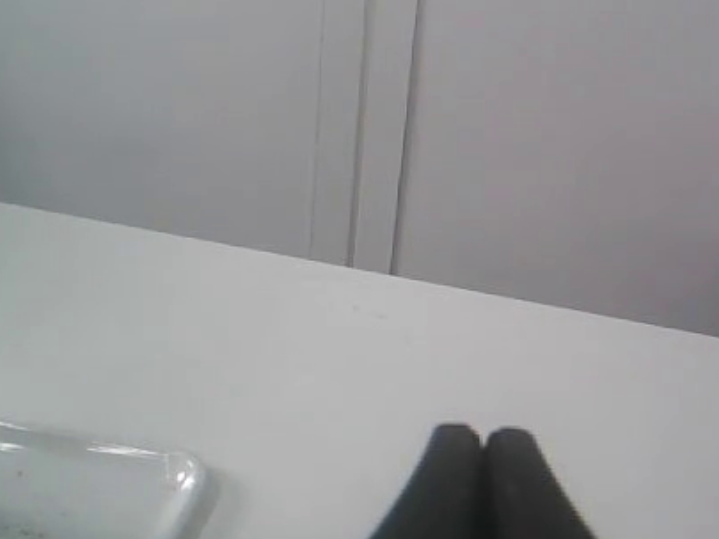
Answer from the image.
What is the forward (approach-axis) distance from the jaw tips to the tray at pixel (132, 531) in inches? Roughly is fine.
12 inches from the fingertips.
How big is the sideways gap from the hand to the tray at pixel (132, 531), and which way in inches? Roughly is fine.
Around 8 inches to the left.
